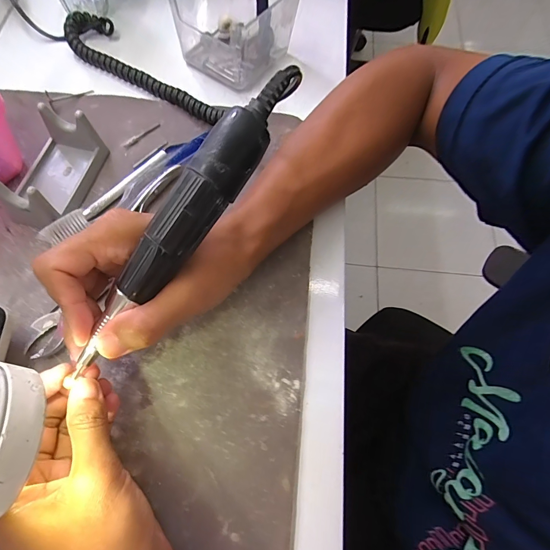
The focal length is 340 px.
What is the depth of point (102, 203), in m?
0.28
